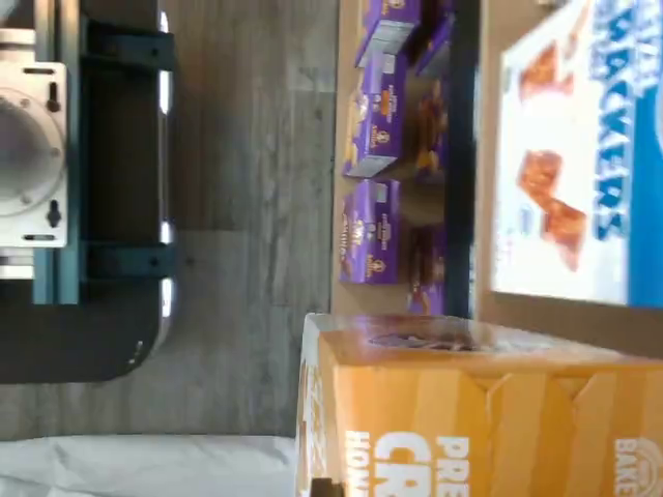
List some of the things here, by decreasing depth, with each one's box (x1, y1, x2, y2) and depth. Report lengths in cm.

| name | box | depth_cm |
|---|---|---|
| white plastic sheet | [0, 436, 295, 497] | 100.1 |
| purple snack box | [415, 1, 455, 79] | 98.6 |
| purple snack box | [416, 80, 449, 183] | 94.1 |
| purple snack box | [408, 225, 446, 316] | 92.9 |
| purple snack box | [355, 0, 422, 67] | 85.2 |
| purple snack box | [343, 53, 407, 178] | 83.0 |
| purple snack box | [340, 180, 400, 284] | 82.4 |
| blue and white cracker box | [492, 0, 663, 308] | 27.6 |

